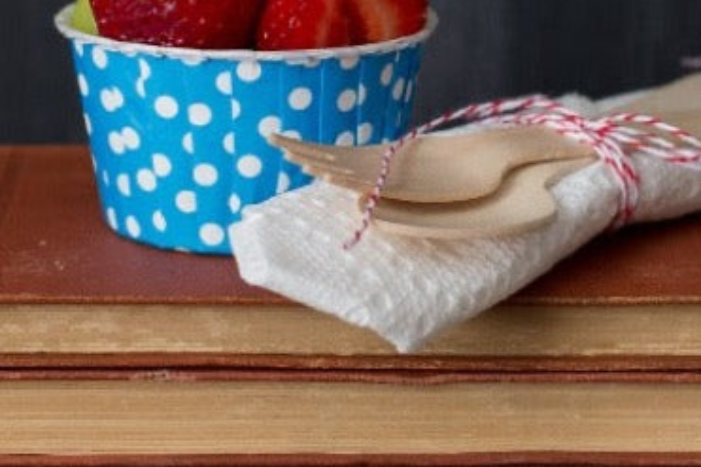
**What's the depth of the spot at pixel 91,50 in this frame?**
about 26.6 inches

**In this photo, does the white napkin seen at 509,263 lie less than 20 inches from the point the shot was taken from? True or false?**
false

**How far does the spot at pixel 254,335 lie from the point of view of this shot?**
about 25.0 inches

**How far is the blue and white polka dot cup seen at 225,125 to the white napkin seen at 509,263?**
about 3.3 inches

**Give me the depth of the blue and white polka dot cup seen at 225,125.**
about 26.3 inches

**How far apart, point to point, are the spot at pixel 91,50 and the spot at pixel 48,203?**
about 2.2 inches

